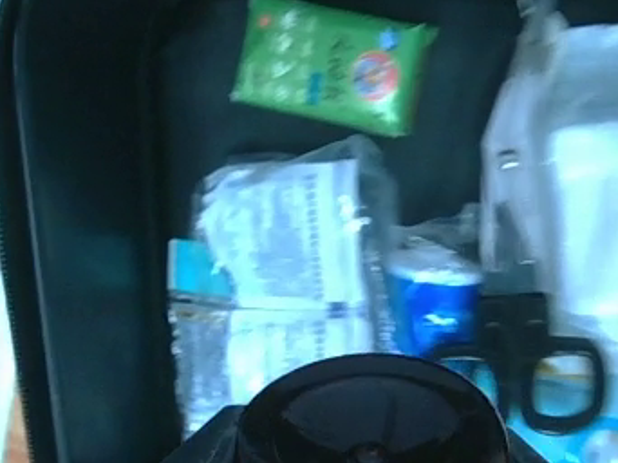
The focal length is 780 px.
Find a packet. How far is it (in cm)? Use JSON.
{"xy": [331, 62], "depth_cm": 24.8}
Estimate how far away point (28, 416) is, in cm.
23.7
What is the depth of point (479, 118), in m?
0.26
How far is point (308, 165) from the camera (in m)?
0.26
